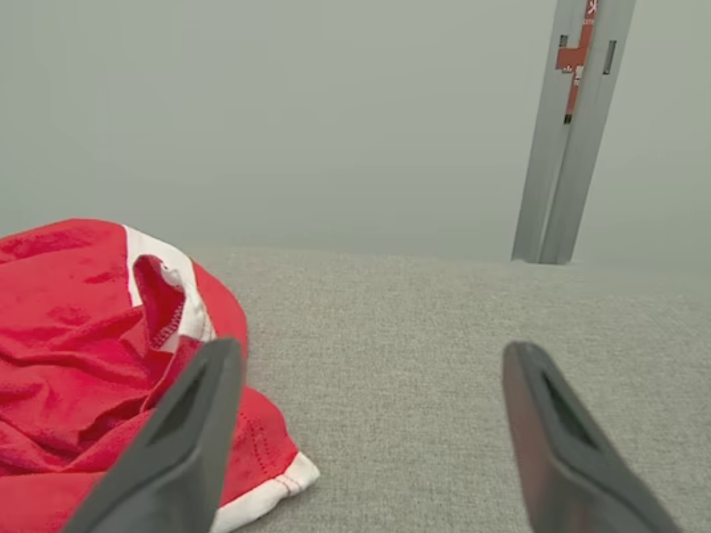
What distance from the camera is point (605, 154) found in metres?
0.757

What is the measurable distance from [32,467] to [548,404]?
22.1cm

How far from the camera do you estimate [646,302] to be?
42.9 centimetres

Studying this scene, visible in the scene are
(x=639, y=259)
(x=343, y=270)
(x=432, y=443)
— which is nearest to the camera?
(x=432, y=443)

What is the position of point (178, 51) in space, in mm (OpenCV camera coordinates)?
(-190, -230, 718)

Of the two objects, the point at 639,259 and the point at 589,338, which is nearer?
the point at 589,338

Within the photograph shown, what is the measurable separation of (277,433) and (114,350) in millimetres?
98

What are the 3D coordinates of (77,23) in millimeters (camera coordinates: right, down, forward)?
(-294, -257, 707)

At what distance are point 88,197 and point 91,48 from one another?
0.170 meters

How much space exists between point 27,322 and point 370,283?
20.8 centimetres

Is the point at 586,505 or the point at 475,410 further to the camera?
the point at 475,410

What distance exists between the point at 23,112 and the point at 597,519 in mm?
813

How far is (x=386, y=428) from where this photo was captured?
29.5 cm

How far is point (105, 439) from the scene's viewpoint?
24.5 centimetres

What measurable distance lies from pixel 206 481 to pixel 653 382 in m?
0.313

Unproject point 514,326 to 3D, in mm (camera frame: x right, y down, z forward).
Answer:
(95, 36, 386)

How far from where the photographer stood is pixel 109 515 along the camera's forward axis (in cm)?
7.0

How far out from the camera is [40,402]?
0.268m

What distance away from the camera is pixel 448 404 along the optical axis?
313 mm

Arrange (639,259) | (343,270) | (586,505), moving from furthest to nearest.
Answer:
(639,259) → (343,270) → (586,505)

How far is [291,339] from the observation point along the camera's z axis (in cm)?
36.1

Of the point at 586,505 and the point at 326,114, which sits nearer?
the point at 586,505

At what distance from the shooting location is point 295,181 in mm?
776
